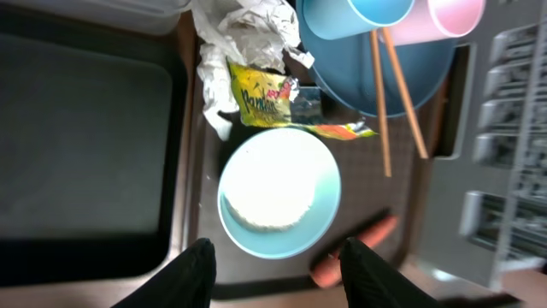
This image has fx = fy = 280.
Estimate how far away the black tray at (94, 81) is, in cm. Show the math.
Actual size ≈ 21.0 cm
Edge pixels: (93, 28), (93, 278)
Apparent size = 278 - 28 = 250 px
Depth = focal length · actual size / apparent size = 280 · 21.0 / 250 = 23.5 cm
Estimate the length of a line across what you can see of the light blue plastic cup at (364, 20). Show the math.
Actual size ≈ 9.0 cm
Edge pixels: (305, 20), (401, 20)
Apparent size = 401 - 305 = 96 px
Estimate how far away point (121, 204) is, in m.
0.243
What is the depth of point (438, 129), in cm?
38.3
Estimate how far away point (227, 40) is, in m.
0.216
